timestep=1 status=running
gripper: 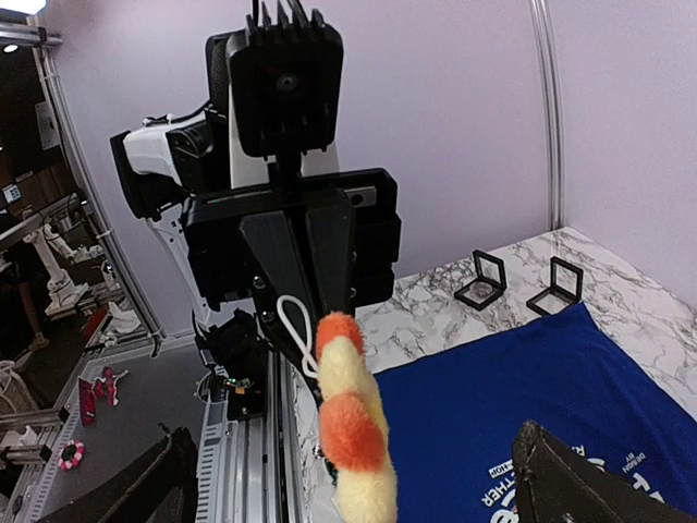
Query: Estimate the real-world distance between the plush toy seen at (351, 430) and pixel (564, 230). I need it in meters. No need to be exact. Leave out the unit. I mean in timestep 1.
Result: 0.92
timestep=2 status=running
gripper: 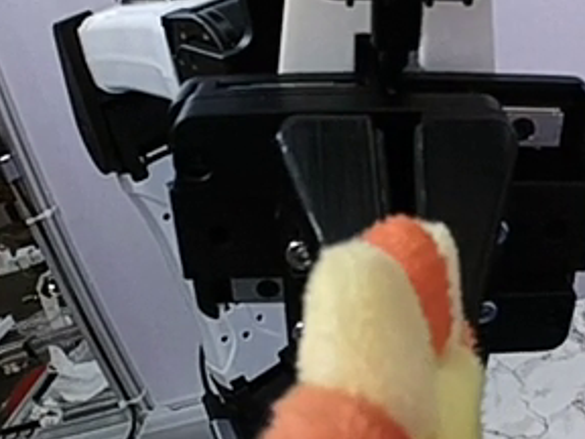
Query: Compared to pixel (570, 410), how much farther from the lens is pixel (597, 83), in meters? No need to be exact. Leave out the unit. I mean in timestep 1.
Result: 0.16
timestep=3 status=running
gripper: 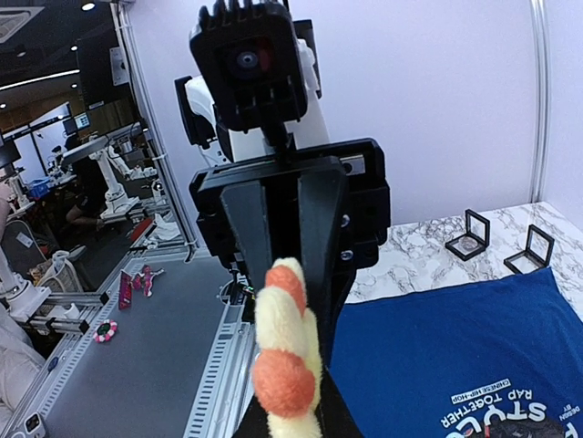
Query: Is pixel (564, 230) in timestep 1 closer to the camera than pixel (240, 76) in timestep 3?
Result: no
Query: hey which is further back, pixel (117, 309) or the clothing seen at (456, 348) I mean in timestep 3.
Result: pixel (117, 309)
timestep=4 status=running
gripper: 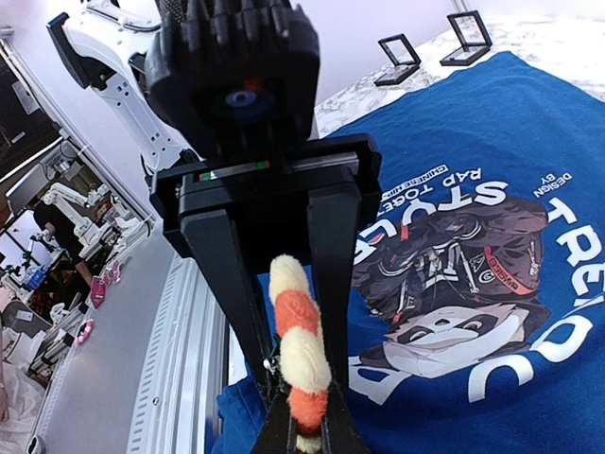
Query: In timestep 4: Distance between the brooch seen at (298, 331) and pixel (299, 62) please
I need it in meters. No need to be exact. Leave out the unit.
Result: 0.06
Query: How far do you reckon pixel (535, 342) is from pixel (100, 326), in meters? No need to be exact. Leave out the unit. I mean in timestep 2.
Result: 0.75
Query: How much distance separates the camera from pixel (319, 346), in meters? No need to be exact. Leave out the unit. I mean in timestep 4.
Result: 0.08
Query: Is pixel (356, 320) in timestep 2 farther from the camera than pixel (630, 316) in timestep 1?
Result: no
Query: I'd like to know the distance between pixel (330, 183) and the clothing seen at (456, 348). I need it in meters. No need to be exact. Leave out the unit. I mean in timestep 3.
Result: 0.43
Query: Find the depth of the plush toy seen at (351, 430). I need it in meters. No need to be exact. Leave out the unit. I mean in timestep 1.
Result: 0.06
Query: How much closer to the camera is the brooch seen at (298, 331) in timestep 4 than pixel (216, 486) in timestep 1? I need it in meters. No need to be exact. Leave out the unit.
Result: 0.36
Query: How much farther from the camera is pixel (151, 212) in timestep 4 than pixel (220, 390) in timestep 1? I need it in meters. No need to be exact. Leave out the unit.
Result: 0.21
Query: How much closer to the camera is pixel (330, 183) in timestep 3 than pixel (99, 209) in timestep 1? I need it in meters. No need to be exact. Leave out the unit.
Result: 0.53
